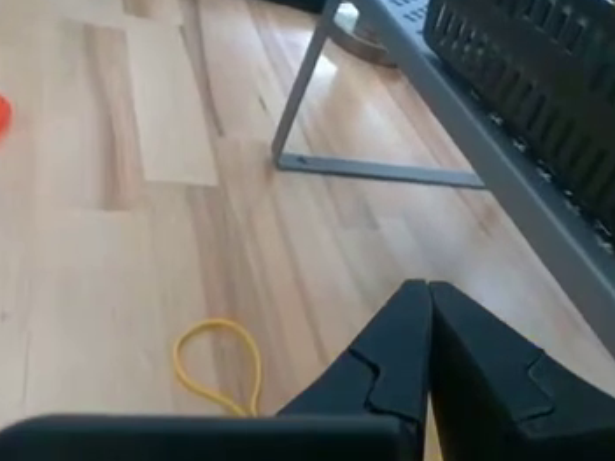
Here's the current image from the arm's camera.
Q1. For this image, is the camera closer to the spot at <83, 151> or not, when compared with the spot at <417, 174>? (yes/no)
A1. Yes.

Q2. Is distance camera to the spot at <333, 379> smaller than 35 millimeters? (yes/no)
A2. No.

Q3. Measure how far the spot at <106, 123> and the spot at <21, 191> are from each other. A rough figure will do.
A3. 77 millimeters.

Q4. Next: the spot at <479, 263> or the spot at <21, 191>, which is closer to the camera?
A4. The spot at <21, 191>.

